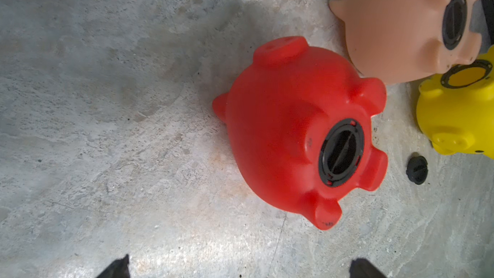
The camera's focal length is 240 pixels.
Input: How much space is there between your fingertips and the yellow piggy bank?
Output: 33.1 centimeters
